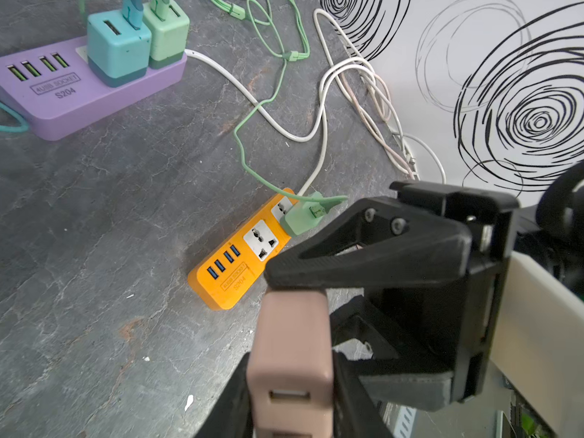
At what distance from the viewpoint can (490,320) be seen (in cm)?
10.8

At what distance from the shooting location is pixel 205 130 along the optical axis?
30.3cm

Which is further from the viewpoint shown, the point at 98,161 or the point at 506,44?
the point at 506,44

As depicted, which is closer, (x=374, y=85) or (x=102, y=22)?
(x=102, y=22)

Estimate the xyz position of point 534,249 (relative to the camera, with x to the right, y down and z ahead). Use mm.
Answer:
(130, 15, 129)

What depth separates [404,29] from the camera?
547mm

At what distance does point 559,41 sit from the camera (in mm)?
434

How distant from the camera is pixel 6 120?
20.0 cm

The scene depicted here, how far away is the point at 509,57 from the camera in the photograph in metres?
0.478

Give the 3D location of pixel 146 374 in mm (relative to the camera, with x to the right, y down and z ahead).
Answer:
(-125, 125, 210)

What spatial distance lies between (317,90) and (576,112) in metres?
0.497

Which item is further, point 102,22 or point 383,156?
point 383,156

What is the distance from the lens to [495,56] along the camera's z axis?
48.8 cm

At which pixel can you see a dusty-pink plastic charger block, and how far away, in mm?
(292, 333), 79 mm

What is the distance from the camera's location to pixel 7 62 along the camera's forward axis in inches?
7.31

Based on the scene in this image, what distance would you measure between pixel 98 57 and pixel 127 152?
7.6 centimetres

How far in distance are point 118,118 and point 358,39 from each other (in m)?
0.589

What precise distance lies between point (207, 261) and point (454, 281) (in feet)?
0.658
